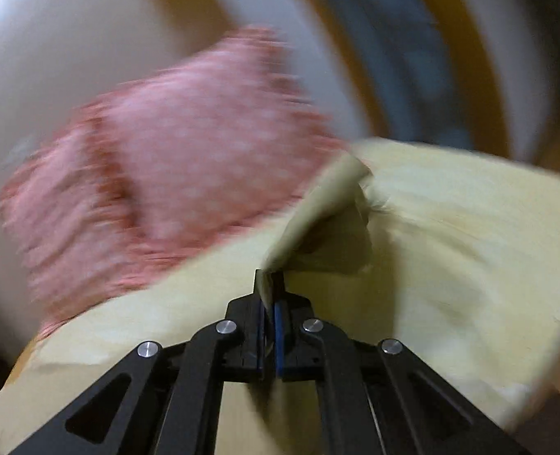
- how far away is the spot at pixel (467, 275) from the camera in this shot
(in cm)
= 15.0
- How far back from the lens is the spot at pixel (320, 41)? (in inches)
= 23.3
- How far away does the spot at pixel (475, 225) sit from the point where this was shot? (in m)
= 0.186
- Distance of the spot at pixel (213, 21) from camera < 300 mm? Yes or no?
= no
